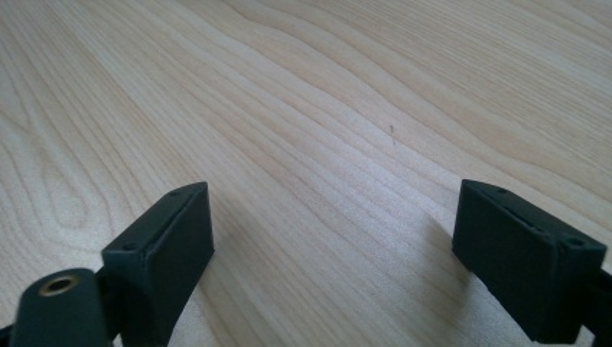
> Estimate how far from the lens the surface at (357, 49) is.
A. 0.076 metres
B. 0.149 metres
B. 0.149 metres
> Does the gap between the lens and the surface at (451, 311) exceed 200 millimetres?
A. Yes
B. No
B. No
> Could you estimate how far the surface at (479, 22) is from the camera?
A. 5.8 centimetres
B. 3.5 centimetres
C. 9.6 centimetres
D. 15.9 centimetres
D. 15.9 centimetres
